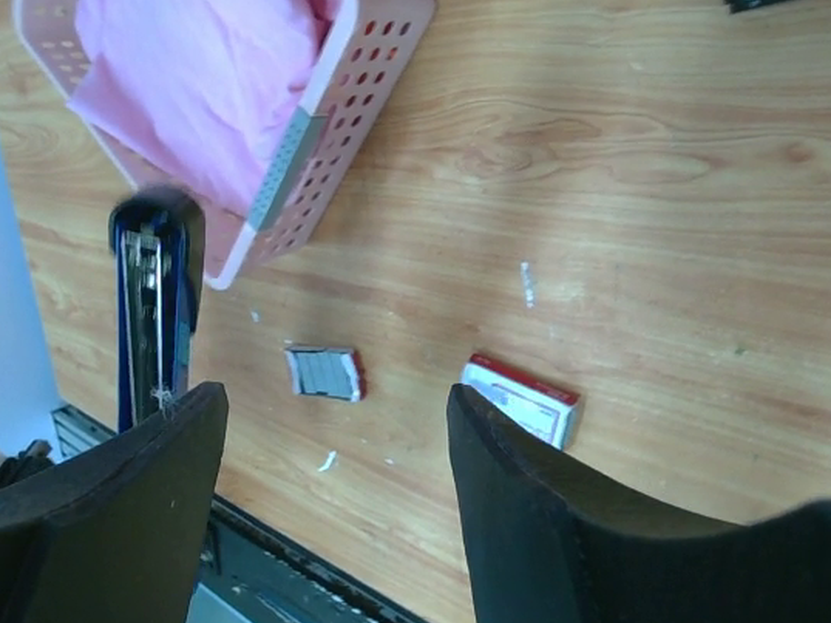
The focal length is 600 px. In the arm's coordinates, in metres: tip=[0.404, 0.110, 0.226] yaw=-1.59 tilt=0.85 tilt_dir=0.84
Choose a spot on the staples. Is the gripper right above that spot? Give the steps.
Staples: pixel (323, 371)
Where the gripper would land: (620, 248)
Error right in the image ~ -0.204 m
Error up in the image ~ -0.128 m
Image right, in the arm's axes = (cos(yaw), sin(yaw)) = (cos(-1.59), sin(-1.59)) = (-0.019, -1.000)
Image up, in the arm's axes = (-sin(yaw), cos(yaw)) = (1.000, -0.019)
Move = error right * image right + error up * image up = -0.204 * (-0.019, -1.000) + (-0.128) * (1.000, -0.019) = (-0.124, 0.206) m
New position = tip + move = (0.404, 0.110) + (-0.124, 0.206) = (0.280, 0.316) m
Length of the move = sqrt((-0.124)**2 + 0.206**2) = 0.240 m
Lined up (within 0.02 m)? 0.240 >= 0.02, so no
